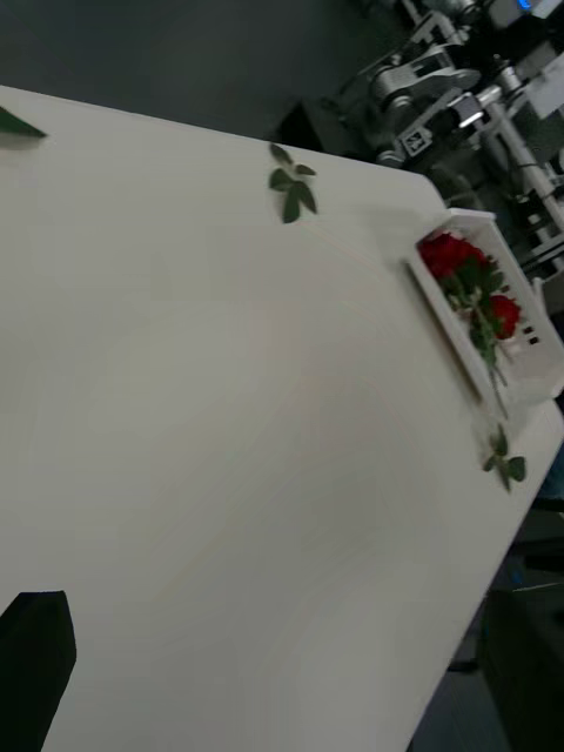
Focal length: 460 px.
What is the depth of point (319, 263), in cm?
67.1
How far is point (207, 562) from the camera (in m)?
0.375
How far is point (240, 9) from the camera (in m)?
2.803
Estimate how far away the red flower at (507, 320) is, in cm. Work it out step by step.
Physical size ≈ 8.7 cm
Opposite edges: (503, 295), (511, 336)
Apparent size = sqrt((511 - 503)^2 + (336 - 295)^2) = 42 px
Depth = focal length * physical size / apparent size = 460 * 8.7 / 42 = 95.3 cm
